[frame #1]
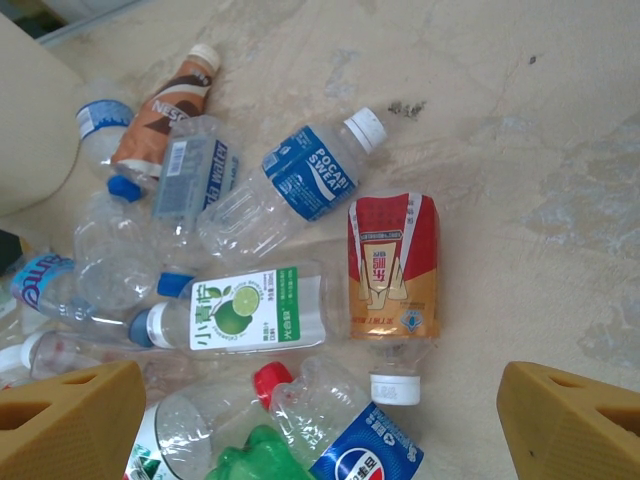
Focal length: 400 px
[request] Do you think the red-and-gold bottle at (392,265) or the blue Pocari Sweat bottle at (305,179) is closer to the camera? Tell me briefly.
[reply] The red-and-gold bottle is closest.
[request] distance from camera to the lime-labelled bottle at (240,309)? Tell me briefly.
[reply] Depth: 11.5 inches.
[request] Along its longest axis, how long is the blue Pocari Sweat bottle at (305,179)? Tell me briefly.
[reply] Around 6.3 inches long.
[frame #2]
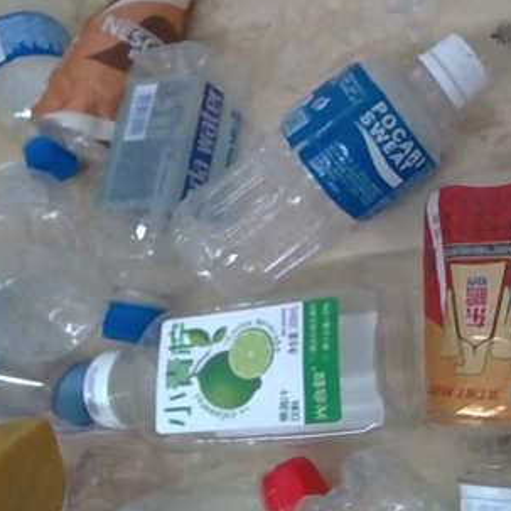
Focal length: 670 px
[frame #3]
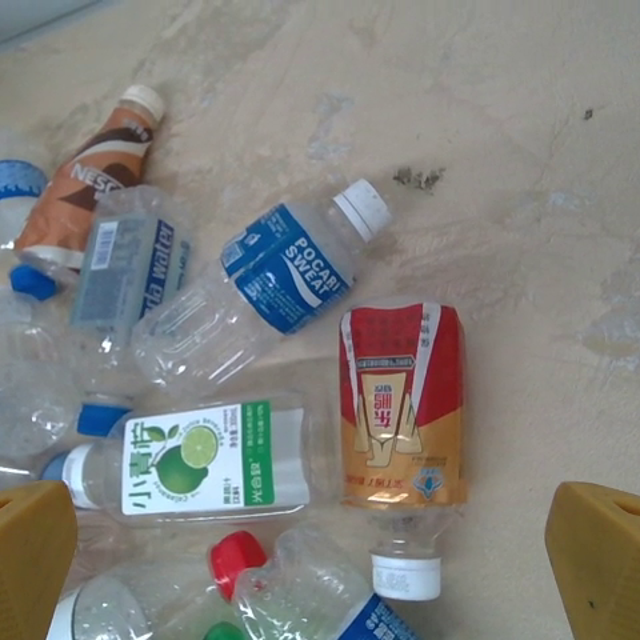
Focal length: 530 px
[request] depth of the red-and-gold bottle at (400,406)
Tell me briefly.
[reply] The depth is 9.0 inches.
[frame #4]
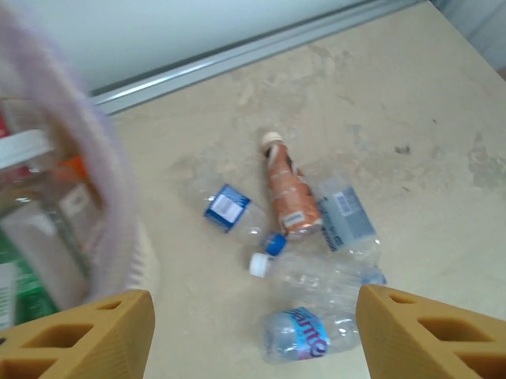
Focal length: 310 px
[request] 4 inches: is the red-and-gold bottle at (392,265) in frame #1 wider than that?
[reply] No.
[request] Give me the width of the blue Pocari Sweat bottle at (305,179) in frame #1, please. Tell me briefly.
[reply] About 2.4 inches across.
